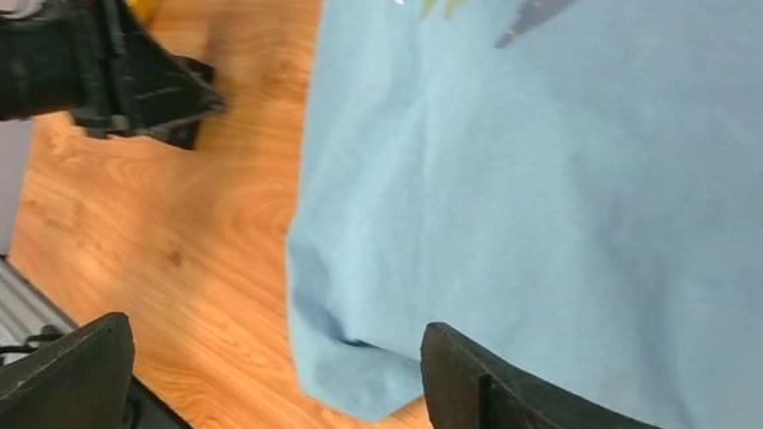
Should the hand be moved left or right to match up with the garment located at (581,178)? -> Right
In the direction the gripper is pointing, how far off is the garment? -> 0.083 m
